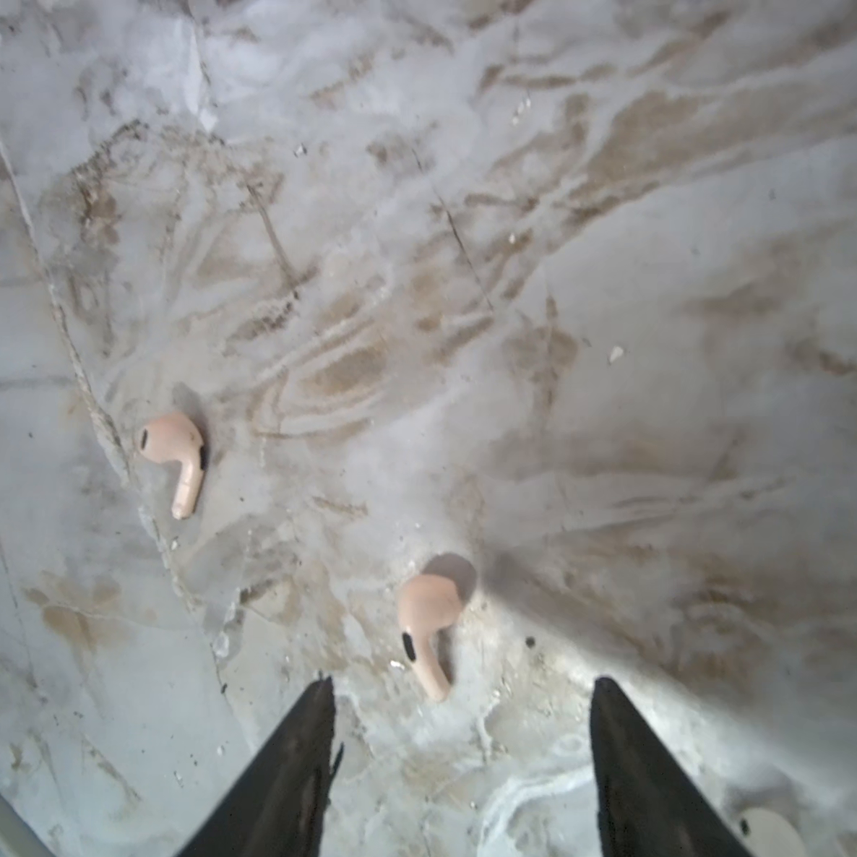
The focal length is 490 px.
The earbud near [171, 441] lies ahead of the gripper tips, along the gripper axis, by 0.072 m.
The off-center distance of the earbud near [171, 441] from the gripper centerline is 0.088 m to the left.
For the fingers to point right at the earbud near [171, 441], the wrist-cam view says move up.
